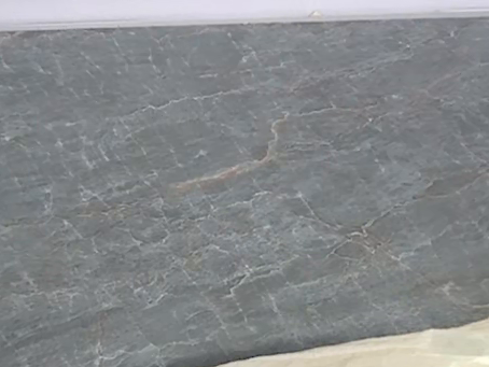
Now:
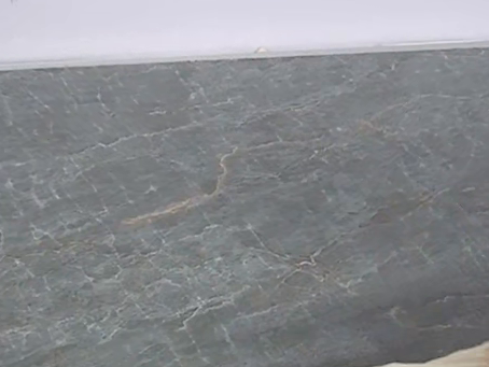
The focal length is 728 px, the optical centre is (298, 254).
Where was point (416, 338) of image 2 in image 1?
[470, 315]
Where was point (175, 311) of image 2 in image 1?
[222, 278]
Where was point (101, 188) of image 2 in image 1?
[150, 151]
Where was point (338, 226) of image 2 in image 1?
[391, 197]
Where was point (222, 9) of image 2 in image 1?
out of view
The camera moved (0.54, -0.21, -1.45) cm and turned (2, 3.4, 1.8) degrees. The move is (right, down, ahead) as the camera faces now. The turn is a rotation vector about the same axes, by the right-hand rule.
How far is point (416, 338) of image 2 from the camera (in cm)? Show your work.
Same point in image 1: (470, 315)
Lens distortion: small, but non-square pixels can throw off triangulation
Estimated depth ~ 48.7 cm
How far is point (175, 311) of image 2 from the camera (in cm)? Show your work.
Same point in image 1: (222, 278)
Lens distortion: small
With the camera's turn undone = (222, 278) rotated by (-2, -3.4, -1.8) degrees = (179, 307)
Disparity in x = 179 - 175 = 4 px, too small to triangulate
Estimated depth ~ 47.1 cm
